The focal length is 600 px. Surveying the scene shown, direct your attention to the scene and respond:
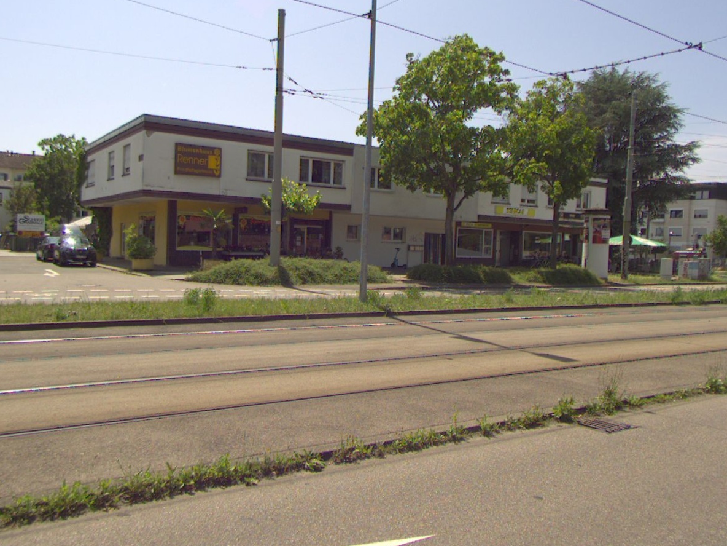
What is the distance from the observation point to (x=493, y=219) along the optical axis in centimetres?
4493

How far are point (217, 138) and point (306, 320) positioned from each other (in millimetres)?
20490

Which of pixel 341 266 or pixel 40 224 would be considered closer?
pixel 341 266

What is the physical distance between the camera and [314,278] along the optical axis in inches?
925

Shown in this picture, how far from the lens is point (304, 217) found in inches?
1403

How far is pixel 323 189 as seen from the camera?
3341 cm

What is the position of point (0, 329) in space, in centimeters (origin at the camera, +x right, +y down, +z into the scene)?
(-533, 80, 837)

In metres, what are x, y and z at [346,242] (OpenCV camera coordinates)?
(-1.15, -1.79, 36.83)

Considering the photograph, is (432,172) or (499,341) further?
(432,172)

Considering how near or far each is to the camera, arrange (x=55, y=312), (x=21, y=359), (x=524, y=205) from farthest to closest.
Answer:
(x=524, y=205), (x=55, y=312), (x=21, y=359)

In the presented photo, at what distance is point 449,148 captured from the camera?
2692 centimetres

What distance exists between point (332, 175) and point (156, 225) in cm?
1019

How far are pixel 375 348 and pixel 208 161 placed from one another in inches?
887

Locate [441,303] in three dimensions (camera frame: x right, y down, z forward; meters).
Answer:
(1.82, 0.69, 14.82)

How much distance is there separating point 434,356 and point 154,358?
3.66 m

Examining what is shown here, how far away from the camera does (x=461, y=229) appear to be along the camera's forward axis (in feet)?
155

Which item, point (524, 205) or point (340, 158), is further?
point (524, 205)

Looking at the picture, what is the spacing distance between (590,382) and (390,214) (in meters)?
32.1

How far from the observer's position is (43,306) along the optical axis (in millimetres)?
9724

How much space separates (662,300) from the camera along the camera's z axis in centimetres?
1979

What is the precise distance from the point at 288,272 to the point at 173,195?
1033 centimetres

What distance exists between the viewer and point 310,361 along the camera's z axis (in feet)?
24.5

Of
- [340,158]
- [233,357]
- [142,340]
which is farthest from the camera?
[340,158]
